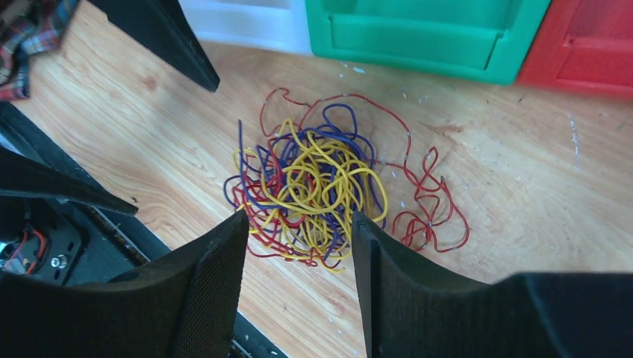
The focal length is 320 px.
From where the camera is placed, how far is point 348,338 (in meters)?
0.229

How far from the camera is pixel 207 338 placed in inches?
3.20

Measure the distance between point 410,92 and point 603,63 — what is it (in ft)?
0.323

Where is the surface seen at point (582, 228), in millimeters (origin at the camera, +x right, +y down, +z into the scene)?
(156, 30, 183)

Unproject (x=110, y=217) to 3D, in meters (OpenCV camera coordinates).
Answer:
(-0.207, 0.041, 0.324)

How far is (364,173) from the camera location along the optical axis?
0.721 feet

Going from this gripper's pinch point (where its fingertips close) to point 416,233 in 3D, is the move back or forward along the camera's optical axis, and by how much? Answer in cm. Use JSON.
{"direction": "forward", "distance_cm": 6.6}

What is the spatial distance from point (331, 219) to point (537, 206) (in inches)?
4.94

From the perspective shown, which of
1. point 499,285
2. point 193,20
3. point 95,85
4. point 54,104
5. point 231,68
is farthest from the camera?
point 54,104

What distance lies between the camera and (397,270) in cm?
7.9

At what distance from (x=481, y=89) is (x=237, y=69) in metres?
0.185

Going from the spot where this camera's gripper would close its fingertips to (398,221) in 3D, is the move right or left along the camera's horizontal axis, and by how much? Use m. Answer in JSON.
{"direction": "right", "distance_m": 0.064}

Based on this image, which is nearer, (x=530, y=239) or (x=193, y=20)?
(x=530, y=239)

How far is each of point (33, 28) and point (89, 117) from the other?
0.119 metres

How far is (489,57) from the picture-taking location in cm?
16.7

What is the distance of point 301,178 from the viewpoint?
8.34 inches

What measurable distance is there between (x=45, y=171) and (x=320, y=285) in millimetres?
179

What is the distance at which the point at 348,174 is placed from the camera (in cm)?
20.5

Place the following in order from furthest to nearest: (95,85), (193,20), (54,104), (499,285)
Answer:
1. (54,104)
2. (95,85)
3. (193,20)
4. (499,285)

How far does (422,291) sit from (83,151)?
1.247ft

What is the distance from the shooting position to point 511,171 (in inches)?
7.74

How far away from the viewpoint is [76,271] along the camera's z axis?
0.325 meters

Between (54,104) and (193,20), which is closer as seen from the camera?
(193,20)

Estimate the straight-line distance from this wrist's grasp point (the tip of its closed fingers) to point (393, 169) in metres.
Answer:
0.098

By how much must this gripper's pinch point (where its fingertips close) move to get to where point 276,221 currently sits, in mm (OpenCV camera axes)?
(-22, 14, 92)

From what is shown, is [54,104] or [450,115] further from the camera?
[54,104]

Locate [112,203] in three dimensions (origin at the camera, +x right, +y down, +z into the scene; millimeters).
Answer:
(-92, 12, 146)
